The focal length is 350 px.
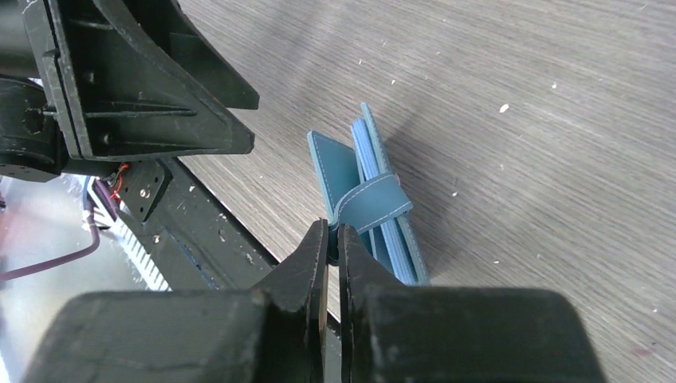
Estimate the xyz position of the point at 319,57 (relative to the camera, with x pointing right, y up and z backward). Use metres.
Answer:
(-0.018, 0.115, -0.291)

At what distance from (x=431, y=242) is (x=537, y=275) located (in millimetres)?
65

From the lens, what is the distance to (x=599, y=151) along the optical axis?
0.192m

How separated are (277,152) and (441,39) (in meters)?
0.159

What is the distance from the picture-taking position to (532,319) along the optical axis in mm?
32

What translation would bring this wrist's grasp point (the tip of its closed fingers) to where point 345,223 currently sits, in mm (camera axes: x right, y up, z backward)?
(5, 4, -1)

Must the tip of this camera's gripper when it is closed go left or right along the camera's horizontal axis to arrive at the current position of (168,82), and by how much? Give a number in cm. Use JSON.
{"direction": "left", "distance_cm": 8.2}

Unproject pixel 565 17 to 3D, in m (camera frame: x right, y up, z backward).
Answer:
(0.135, 0.105, -0.205)

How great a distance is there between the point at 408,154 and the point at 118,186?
0.350 meters

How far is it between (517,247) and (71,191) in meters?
0.553

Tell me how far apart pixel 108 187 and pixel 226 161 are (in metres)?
0.206

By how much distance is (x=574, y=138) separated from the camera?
198 millimetres

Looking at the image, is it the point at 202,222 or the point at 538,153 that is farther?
the point at 202,222

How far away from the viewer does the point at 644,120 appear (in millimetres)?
183

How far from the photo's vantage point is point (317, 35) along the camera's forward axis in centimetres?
29.3

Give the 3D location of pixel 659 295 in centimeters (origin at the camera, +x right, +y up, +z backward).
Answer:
(16.3, -5.2, -17.5)

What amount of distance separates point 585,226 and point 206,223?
30.8 centimetres

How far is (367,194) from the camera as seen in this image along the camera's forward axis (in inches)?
6.15

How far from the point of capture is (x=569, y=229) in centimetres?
19.5

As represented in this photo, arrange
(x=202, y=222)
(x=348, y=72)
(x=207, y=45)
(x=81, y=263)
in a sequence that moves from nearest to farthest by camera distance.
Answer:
(x=207, y=45), (x=348, y=72), (x=202, y=222), (x=81, y=263)

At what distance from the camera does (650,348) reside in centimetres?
17.5

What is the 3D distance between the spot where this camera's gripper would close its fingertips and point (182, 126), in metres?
0.102

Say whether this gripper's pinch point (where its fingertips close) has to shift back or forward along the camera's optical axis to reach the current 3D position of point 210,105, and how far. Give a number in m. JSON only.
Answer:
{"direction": "forward", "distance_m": 0.030}

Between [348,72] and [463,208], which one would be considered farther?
[348,72]

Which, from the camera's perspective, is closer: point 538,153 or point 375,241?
point 375,241

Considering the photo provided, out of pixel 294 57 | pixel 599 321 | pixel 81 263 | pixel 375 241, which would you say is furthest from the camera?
pixel 81 263

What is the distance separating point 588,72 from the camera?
197mm
